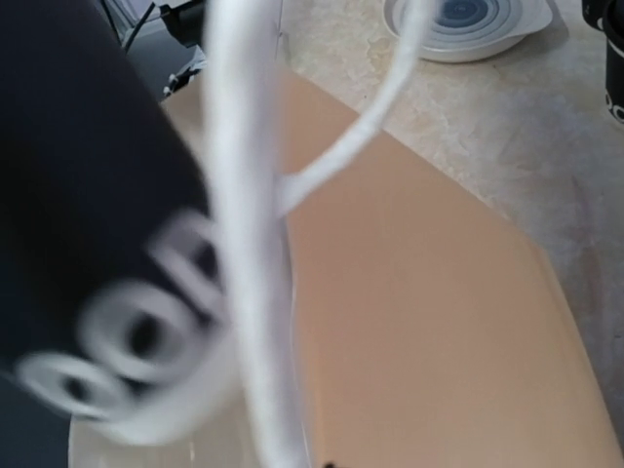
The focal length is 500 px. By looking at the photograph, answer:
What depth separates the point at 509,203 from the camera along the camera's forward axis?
41.3cm

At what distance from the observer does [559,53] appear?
47.4 centimetres

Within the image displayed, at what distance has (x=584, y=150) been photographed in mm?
412

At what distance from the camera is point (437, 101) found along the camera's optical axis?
1.623 ft

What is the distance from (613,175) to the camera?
1.283 ft

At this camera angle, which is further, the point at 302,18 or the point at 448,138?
the point at 302,18

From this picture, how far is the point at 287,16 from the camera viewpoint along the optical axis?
0.66 meters

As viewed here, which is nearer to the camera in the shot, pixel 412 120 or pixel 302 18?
pixel 412 120

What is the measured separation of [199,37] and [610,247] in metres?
0.46

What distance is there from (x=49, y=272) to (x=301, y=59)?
0.56m

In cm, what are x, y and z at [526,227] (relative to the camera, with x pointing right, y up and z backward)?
(18.4, 0.6, -39.8)

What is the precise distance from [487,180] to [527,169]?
3.8 cm

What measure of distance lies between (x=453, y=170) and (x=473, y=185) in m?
0.03

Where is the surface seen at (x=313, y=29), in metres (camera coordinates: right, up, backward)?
(0.008, 0.267, -0.622)

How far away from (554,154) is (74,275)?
43.3cm

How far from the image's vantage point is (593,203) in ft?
1.27

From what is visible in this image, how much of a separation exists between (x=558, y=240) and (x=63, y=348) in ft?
1.27

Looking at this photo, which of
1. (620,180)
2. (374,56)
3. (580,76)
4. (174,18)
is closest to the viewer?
(620,180)

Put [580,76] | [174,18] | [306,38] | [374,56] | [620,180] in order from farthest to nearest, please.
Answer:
[306,38] > [374,56] > [174,18] > [580,76] > [620,180]

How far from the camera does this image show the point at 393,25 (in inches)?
22.06

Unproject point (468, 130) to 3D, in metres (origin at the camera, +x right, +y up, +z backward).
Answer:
(0.156, 0.101, -0.465)

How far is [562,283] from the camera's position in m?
0.36
